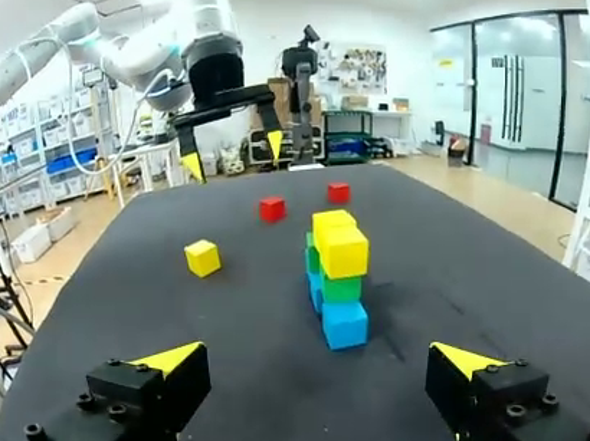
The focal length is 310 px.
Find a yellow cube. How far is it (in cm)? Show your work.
Pixel: (346, 250)
Endpoints: (341, 228), (348, 276)
Span in pixels = √((348 - 341)² + (276 - 228)²) = 49 px
Real span ≈ 3.7 cm
Depth = focal length × real span / span in pixels = 310 × 3.7 / 49 = 23.4 cm
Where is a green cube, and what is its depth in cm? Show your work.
Pixel: (337, 290)
Endpoints: (323, 287), (360, 290)
Span in pixels = √((360 - 323)² + (290 - 287)²) = 37 px
Real span ≈ 3.1 cm
Depth = focal length × real span / span in pixels = 310 × 3.1 / 37 = 26.0 cm
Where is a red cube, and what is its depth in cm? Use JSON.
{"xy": [272, 209], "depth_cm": 47.4}
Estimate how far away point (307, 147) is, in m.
2.618
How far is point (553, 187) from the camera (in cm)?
280.6
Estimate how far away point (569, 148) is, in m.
2.500
